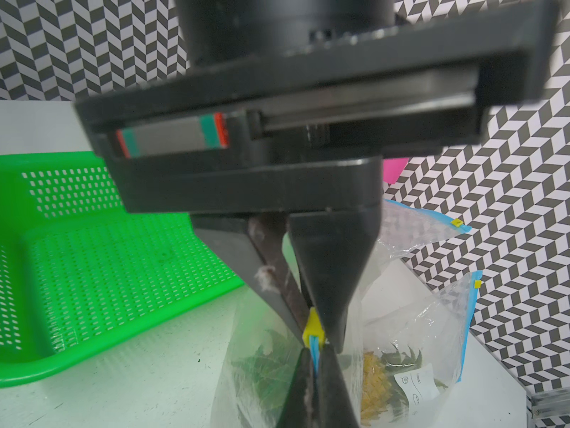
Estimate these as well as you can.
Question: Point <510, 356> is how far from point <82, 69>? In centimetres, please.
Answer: 115.0 centimetres.

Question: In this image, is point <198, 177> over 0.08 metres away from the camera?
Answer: No.

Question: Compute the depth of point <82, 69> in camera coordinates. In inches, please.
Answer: 21.7 inches.

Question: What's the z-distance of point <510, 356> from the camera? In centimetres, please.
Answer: 53.4 centimetres.

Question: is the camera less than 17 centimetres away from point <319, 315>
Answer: Yes.

